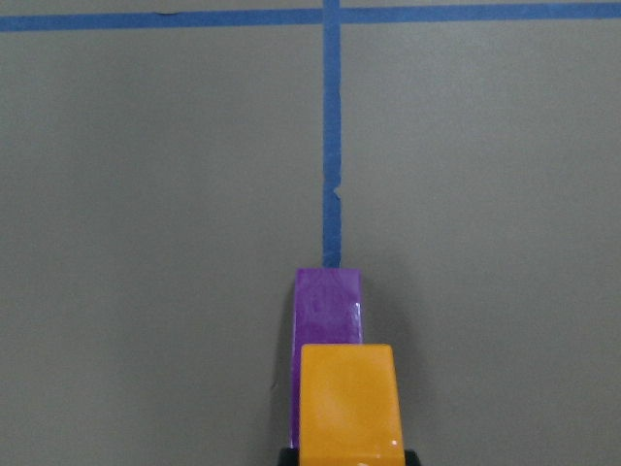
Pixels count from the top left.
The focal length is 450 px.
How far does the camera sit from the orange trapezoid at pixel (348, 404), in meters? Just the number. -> 0.147
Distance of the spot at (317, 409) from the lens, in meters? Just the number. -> 0.146
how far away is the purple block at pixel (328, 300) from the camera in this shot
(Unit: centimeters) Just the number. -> 20.1
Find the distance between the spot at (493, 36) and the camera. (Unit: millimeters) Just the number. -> 251
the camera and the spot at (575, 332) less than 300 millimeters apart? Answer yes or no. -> yes
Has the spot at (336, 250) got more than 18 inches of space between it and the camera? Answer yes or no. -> no
